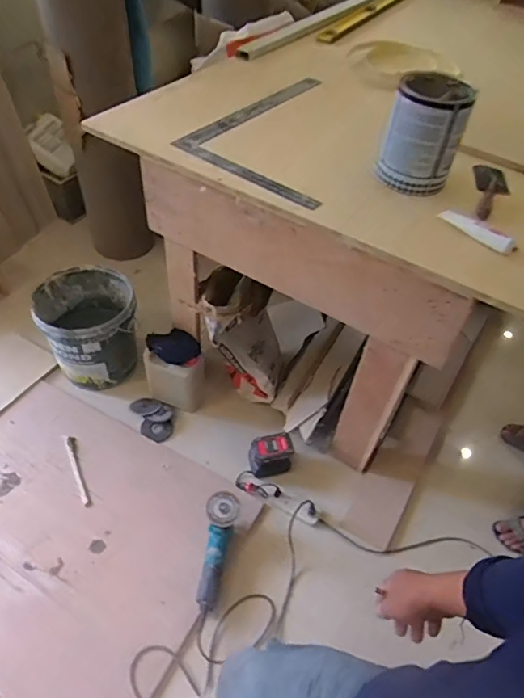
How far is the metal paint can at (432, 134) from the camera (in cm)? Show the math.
Edges: (443, 73), (402, 194)
True size: about 27.1 cm
Size in the image = sqrt((443 - 402)^2 + (194 - 73)^2) = 128 px
Focal length: about 510 px
Distance = focal length * true size / size in the image = 510 * 27.1 / 128 = 108.0 cm
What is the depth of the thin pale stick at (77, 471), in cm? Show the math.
Edges: (68, 435), (86, 507)
True size: about 22.3 cm
Size in the image = sqrt((86 - 68)^2 + (507 - 435)^2) = 74 px
Distance = focal length * true size / size in the image = 510 * 22.3 / 74 = 153.7 cm
